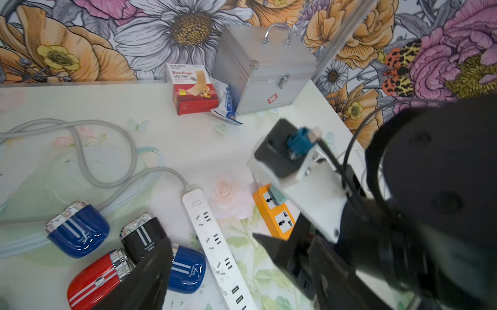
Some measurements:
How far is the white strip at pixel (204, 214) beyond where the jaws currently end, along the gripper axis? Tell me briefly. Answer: Around 0.178 metres forward.
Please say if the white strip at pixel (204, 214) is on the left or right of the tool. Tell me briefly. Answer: Left!
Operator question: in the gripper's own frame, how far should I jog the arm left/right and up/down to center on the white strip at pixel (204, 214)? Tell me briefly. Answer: The gripper should go 0.073 metres left and 0.160 metres down.
